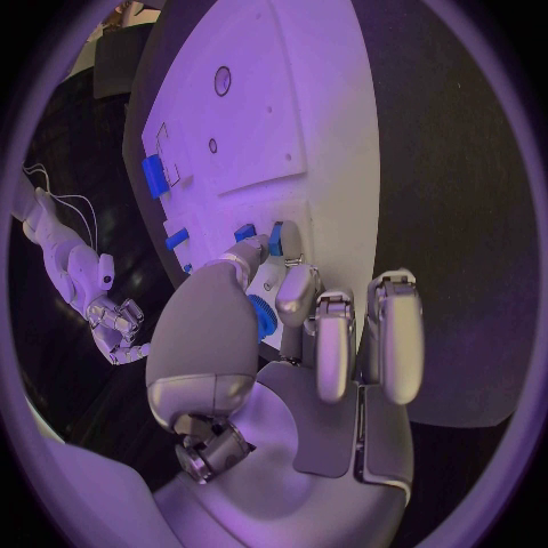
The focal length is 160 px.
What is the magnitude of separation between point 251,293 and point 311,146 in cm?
17.6

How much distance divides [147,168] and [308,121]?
0.261 meters

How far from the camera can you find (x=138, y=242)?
73.9cm

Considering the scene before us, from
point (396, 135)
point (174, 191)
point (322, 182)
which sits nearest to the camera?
point (396, 135)

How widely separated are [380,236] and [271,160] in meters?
0.096

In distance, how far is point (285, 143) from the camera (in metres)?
0.097

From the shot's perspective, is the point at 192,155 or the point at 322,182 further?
the point at 192,155

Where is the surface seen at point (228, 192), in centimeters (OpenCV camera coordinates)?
(-5.2, -7.2, 15.6)

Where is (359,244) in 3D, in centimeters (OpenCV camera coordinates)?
(6.5, -1.9, 11.2)

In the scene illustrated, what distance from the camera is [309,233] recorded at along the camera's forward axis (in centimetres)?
12.8

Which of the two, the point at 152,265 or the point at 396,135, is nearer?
the point at 396,135

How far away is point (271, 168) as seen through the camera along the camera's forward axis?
4.39 inches

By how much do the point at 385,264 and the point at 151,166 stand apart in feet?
1.091

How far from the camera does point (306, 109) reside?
0.268ft

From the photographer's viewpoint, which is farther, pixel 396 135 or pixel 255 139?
pixel 255 139

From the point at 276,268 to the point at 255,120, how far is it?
120 millimetres

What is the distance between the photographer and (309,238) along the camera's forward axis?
130mm

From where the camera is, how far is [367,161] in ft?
0.266

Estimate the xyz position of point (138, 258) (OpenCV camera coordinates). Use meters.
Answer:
(-0.884, -0.082, 0.764)

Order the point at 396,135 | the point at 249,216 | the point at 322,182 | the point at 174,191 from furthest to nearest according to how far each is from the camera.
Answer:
the point at 174,191 → the point at 249,216 → the point at 322,182 → the point at 396,135

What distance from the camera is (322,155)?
94 mm

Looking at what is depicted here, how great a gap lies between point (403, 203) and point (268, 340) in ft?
0.863

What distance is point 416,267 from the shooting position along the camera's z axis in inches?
3.72
